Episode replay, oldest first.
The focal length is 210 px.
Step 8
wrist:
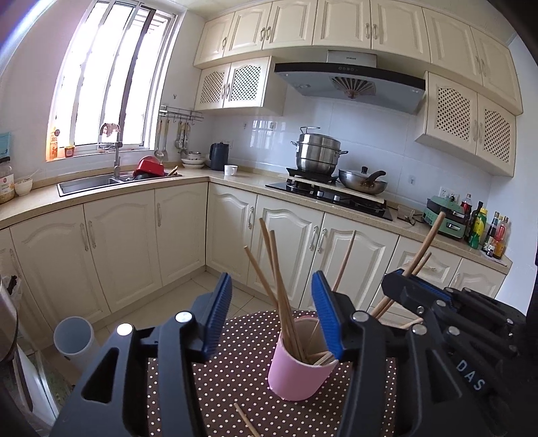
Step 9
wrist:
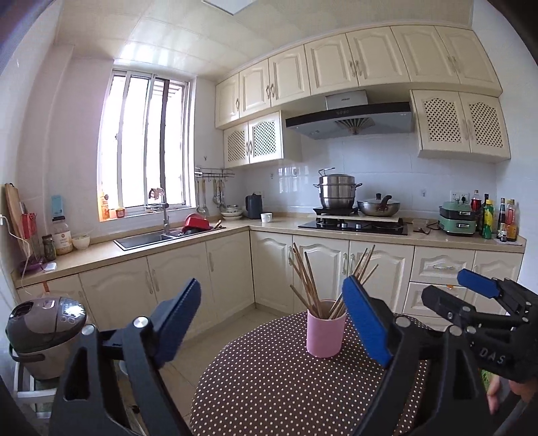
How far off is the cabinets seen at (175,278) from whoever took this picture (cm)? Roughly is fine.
114
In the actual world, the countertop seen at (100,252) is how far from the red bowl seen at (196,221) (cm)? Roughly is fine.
77
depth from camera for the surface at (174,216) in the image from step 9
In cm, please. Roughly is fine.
172
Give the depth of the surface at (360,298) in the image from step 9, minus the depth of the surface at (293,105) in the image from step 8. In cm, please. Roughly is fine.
-142
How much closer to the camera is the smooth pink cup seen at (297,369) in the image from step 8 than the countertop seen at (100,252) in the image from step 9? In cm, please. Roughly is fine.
73
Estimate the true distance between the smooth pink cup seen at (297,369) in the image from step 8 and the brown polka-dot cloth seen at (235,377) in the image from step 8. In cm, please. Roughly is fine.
12
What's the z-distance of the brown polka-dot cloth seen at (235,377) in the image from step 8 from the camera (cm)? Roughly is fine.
24
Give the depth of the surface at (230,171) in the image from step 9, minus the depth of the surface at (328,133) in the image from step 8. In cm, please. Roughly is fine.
73
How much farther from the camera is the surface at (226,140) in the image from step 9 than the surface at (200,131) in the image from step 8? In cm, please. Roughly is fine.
30
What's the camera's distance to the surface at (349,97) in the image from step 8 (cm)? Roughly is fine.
114
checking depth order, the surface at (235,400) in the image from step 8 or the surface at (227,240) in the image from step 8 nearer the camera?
surface at (235,400) in the image from step 8
